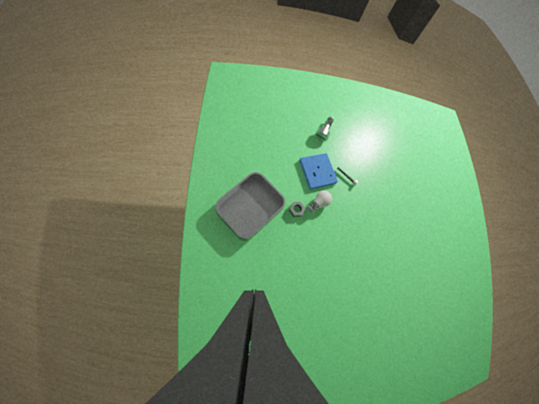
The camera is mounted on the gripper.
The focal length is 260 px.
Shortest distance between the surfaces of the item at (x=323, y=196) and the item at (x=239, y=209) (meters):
0.043 metres
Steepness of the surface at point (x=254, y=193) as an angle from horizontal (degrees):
0 deg
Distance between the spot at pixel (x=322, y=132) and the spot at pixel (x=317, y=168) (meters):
0.079 metres
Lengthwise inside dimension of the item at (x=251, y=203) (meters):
0.100 metres
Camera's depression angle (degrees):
70 deg
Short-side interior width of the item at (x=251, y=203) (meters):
0.080 metres
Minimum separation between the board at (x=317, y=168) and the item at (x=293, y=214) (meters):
0.036 metres
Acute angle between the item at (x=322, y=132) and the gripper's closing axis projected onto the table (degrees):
61 deg
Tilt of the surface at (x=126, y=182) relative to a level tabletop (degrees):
0 deg
